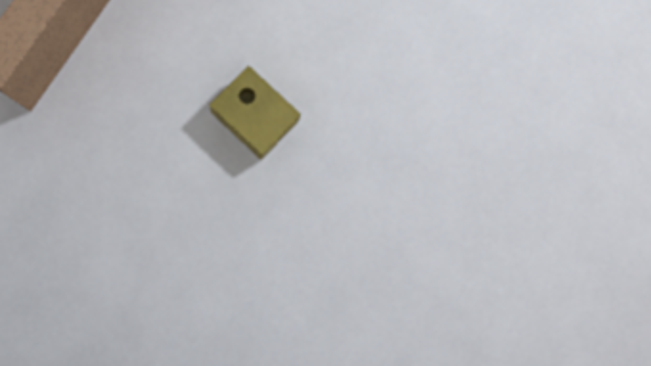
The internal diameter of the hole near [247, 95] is 17 mm.
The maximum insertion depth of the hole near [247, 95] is 24 mm.
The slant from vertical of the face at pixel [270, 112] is 90 deg.
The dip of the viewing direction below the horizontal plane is 82 deg.
